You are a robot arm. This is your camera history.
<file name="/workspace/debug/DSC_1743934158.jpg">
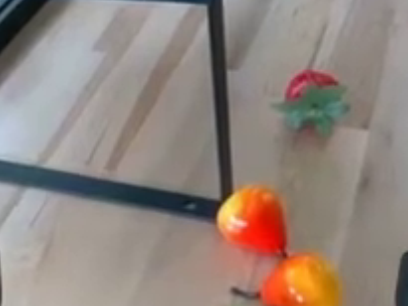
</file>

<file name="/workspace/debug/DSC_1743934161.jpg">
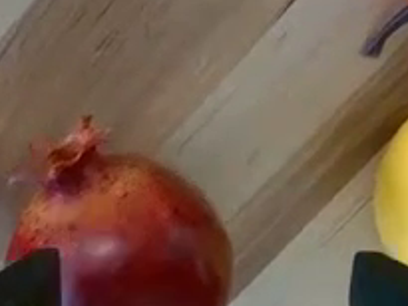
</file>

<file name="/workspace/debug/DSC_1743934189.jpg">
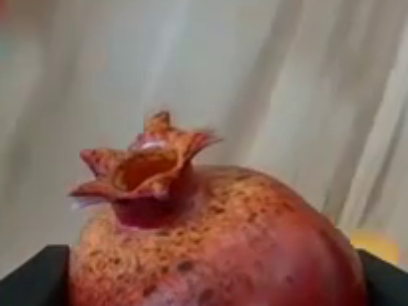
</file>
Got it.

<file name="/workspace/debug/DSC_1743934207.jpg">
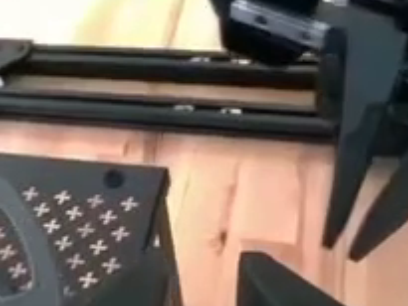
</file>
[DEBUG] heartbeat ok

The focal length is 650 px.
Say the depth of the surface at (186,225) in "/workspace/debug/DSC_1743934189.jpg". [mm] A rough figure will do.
81

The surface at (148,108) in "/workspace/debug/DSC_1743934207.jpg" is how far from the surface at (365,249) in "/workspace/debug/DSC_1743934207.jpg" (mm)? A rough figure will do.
310

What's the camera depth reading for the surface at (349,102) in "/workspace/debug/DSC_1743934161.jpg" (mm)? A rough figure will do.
163

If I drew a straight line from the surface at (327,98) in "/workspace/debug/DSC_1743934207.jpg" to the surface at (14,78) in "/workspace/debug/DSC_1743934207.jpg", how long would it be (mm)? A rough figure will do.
347

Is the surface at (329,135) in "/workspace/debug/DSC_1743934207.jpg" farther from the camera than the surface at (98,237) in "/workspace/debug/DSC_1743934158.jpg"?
Yes.

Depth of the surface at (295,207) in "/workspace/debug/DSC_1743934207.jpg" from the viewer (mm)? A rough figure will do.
449

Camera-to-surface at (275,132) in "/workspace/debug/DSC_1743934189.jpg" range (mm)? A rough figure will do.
261

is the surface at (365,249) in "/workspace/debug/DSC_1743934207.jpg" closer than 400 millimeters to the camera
Yes.

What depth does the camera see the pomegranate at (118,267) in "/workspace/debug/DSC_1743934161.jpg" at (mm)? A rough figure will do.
115

